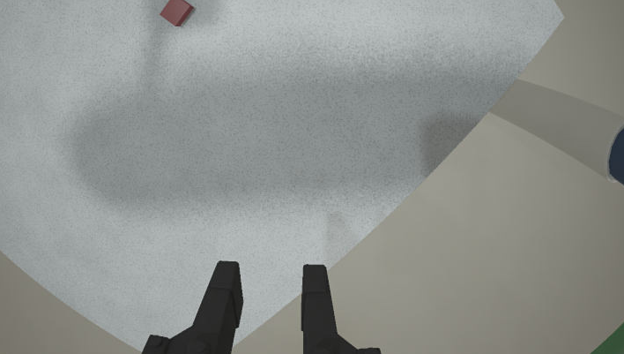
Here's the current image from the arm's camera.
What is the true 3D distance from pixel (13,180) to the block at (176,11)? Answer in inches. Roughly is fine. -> About 13 inches, straight-line.
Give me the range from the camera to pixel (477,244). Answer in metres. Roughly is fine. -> It's about 1.43 metres away.
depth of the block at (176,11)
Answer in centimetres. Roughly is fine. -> 22 centimetres from the camera.
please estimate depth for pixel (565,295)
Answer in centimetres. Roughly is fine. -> About 170 centimetres from the camera.
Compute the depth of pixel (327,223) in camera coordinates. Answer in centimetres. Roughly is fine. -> Somewhere near 32 centimetres.
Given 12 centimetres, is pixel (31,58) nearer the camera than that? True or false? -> false
